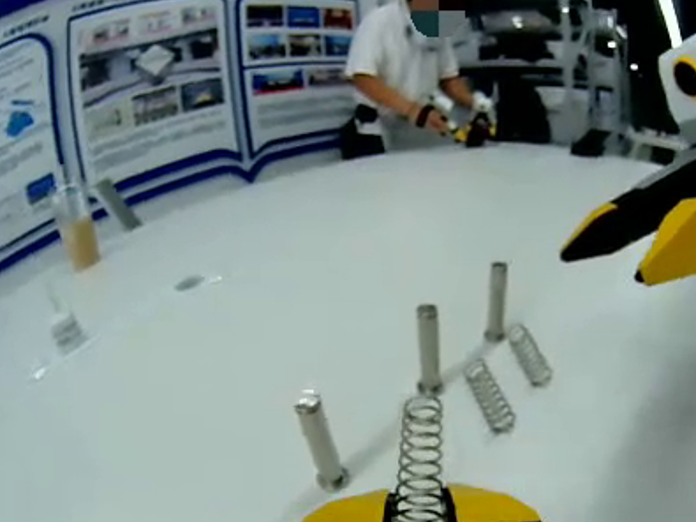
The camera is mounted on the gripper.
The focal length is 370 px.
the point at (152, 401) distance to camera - 24.4cm
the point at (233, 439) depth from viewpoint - 20.1cm
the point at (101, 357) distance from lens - 31.4cm
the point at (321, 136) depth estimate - 253.5cm
